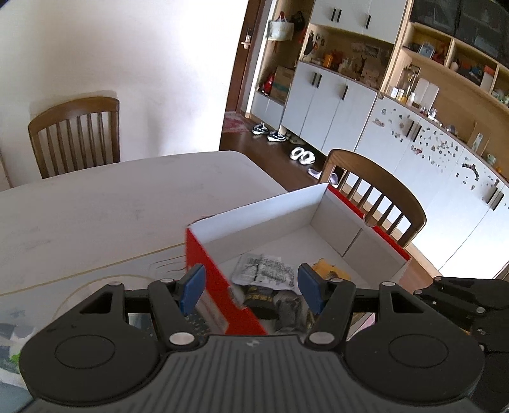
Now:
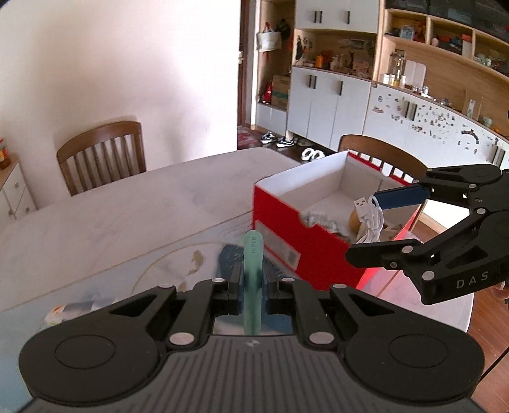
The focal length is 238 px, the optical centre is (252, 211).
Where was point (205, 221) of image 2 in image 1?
[140, 246]
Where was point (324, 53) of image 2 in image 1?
[334, 53]
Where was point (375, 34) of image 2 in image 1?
[393, 45]
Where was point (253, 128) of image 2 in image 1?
[247, 116]
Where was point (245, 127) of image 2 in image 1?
[239, 114]
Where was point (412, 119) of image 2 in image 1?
[413, 140]
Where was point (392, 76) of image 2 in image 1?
[401, 91]
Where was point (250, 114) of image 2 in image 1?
[247, 101]
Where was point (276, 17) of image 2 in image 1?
[293, 8]
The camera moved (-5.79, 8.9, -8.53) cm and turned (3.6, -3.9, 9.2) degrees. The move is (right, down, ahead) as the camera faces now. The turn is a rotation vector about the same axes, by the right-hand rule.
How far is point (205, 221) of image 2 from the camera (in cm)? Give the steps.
In image 1: (140, 246)
Lens distortion: too large to triangulate
Estimated depth ≈ 45.7 cm
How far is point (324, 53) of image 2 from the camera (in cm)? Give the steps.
In image 1: (334, 53)
Lens distortion: too large to triangulate
Estimated depth ≈ 215.4 cm
